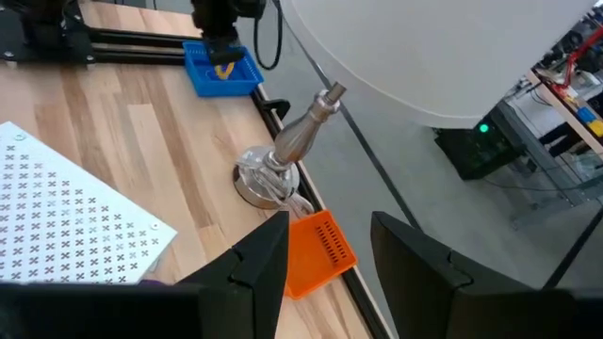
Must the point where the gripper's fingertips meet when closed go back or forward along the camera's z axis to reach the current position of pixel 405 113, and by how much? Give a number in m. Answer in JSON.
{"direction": "forward", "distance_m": 0.170}

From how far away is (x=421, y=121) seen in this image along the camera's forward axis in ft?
0.938

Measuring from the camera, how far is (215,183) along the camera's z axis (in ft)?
1.855

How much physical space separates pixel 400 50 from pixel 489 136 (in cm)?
275.0

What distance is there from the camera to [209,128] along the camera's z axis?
24.65 inches

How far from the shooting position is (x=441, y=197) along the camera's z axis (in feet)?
7.913

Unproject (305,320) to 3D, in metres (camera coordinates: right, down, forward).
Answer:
(0.007, 0.251, 0.511)

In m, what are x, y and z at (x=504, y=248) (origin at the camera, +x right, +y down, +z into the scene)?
(1.647, 0.625, 2.455)

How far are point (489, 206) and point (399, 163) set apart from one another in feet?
3.326

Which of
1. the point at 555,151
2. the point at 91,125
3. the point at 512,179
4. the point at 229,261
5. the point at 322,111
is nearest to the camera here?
the point at 229,261

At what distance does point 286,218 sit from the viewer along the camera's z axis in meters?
0.096

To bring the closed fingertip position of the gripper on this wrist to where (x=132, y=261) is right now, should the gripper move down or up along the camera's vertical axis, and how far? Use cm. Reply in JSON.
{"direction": "down", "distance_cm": 7.6}

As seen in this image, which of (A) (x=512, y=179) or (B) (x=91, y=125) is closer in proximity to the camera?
(B) (x=91, y=125)

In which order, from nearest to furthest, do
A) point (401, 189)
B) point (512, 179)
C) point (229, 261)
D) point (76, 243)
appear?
point (229, 261)
point (76, 243)
point (401, 189)
point (512, 179)

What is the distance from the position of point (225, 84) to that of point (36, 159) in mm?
396

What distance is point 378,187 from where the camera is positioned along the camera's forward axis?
2.120 metres

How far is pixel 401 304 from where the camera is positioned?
0.080 m

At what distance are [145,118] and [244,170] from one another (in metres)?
0.211

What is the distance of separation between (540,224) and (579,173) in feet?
1.979

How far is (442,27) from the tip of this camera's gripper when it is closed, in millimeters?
206

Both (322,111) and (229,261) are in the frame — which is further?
(322,111)

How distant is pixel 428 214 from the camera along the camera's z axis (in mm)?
2220

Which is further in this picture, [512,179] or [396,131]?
[512,179]

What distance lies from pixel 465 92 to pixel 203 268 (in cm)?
28.1

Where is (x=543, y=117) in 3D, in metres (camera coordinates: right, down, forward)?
(2.012, -0.448, 2.517)

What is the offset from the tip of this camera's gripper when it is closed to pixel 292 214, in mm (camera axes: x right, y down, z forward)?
(-28, 66, 489)

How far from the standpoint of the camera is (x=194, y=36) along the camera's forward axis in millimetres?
749
